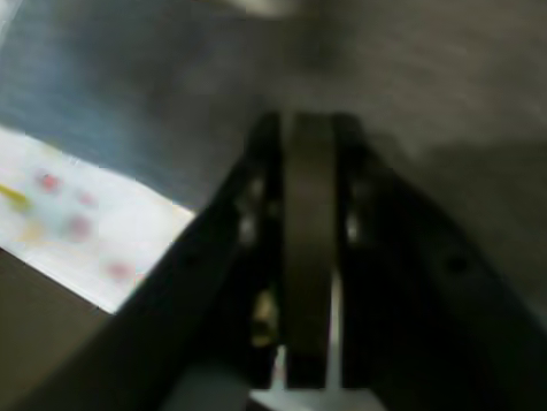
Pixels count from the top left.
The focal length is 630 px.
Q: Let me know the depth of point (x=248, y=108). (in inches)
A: The camera is 7.1 in from point (x=248, y=108).
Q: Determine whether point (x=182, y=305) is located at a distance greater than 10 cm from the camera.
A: nope
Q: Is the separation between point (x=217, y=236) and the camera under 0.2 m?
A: yep
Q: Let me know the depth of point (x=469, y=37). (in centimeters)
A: 14.9 cm.
